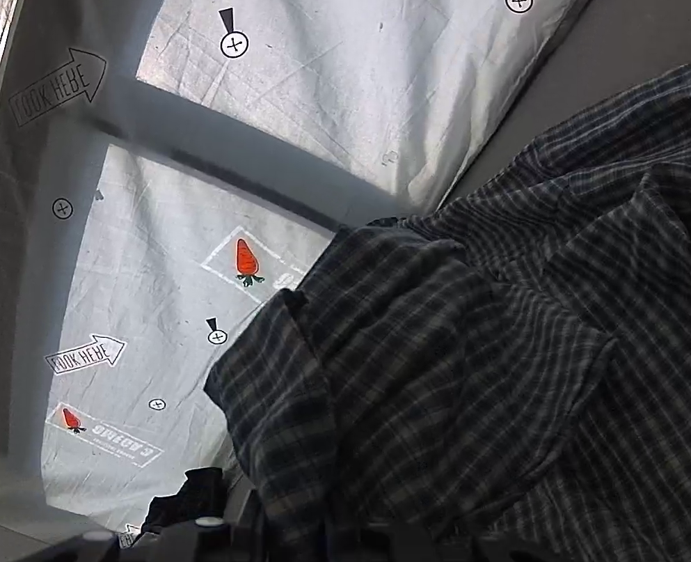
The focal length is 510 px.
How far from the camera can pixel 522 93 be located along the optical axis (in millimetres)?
511

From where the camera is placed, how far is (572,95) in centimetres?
41.8

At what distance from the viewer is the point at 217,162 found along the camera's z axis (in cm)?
56.4

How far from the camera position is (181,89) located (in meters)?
0.511

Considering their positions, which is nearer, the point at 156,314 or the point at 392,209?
the point at 392,209

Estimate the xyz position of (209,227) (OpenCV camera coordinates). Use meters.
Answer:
(-0.164, -0.069, 0.620)

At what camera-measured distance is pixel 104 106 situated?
513mm

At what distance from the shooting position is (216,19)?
47.1 centimetres

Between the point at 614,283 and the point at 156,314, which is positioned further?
the point at 156,314

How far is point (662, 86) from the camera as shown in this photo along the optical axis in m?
0.279

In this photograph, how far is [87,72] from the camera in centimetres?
48.8

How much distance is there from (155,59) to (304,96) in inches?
6.41

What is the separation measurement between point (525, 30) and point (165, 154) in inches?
16.47

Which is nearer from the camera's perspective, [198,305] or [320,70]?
[320,70]

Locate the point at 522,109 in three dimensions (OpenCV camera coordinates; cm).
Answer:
(18.4, -18.2, 49.9)

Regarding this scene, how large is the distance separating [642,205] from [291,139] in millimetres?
396

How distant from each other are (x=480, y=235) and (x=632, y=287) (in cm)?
18.8

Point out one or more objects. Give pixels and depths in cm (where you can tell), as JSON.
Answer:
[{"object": "plaid shirt", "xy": [496, 363]}, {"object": "black cloth", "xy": [182, 502], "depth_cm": 90.1}, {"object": "pale printed sheet", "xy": [287, 98], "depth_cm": 52.8}]
